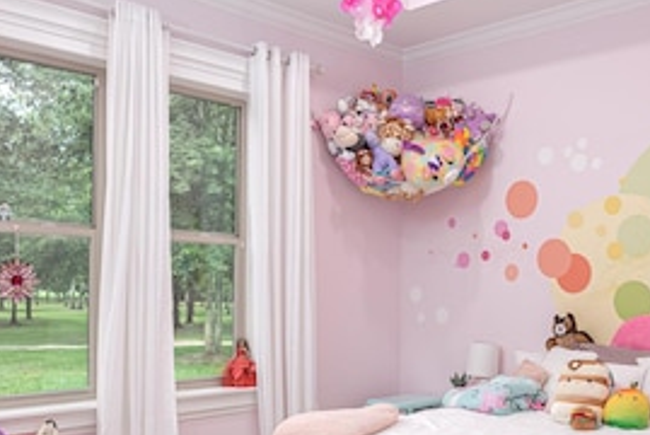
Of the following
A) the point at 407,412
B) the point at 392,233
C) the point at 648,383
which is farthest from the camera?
the point at 392,233

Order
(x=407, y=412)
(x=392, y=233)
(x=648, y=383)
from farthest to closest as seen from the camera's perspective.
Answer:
1. (x=392, y=233)
2. (x=407, y=412)
3. (x=648, y=383)

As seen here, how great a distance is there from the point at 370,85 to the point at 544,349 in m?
2.05

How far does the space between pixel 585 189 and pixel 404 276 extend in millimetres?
1408

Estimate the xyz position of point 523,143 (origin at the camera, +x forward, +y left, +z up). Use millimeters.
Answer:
(4542, -1177, 427)

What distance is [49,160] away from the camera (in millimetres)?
3945

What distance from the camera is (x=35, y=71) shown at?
395cm

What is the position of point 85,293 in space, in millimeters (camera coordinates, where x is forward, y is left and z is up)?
(3998, 1178, -395)

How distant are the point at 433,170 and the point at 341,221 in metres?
0.71

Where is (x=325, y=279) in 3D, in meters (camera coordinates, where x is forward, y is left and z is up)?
(4.74, -0.01, -0.39)

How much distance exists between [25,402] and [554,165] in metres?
3.02

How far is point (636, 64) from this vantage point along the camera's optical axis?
4060 millimetres

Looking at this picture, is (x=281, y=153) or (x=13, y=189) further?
(x=281, y=153)

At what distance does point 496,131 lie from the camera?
4681 millimetres

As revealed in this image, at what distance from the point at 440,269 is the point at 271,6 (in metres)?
1.85

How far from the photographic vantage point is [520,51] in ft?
15.2

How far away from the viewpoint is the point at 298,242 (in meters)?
4.49

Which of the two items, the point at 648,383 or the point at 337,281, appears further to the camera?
the point at 337,281

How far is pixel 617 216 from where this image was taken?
4.03m

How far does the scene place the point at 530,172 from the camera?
4472mm

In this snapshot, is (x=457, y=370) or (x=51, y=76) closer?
(x=51, y=76)

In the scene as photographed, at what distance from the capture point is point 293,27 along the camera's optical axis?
4736 millimetres

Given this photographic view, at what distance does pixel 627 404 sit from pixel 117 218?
2518mm
